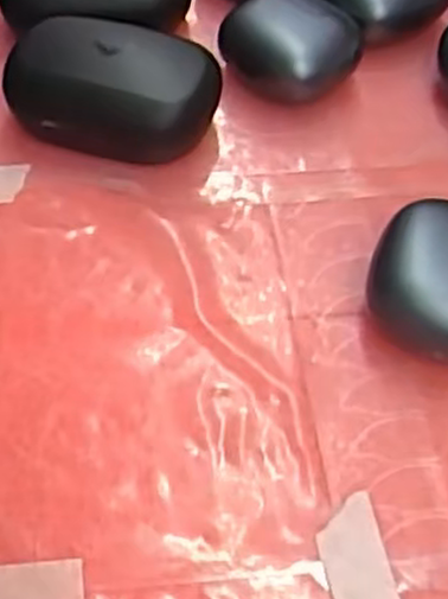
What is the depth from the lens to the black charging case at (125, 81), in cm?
36.2
